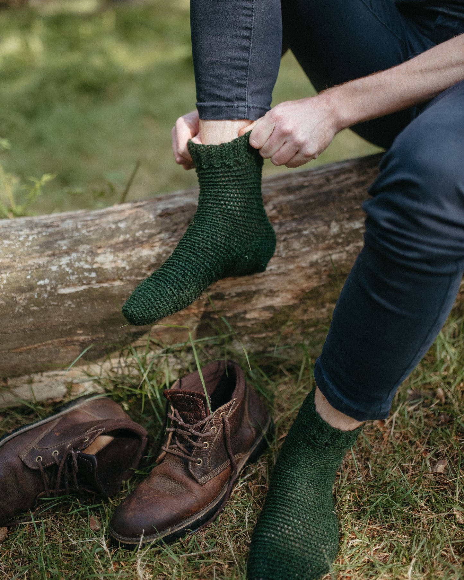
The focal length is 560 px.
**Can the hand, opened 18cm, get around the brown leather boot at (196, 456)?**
Yes.

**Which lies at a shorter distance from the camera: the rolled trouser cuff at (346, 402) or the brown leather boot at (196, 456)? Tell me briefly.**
The rolled trouser cuff is closer to the camera.

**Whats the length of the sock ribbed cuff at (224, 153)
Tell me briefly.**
Somewhere around 9.6cm.

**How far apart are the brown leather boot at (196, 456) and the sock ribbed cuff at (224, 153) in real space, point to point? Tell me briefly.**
It comes to 43.6cm.

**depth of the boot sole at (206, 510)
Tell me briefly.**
78.9cm from the camera.

